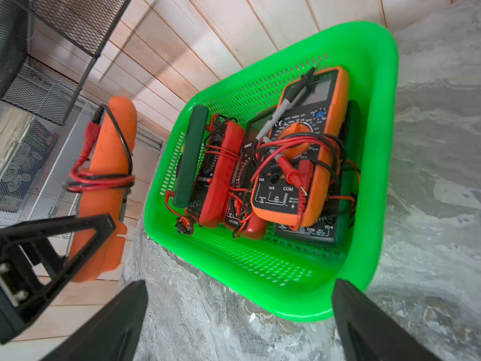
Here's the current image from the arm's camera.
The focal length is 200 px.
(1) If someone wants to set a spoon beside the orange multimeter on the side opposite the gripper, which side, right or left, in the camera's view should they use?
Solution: right
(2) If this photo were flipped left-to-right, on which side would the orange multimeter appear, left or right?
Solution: left
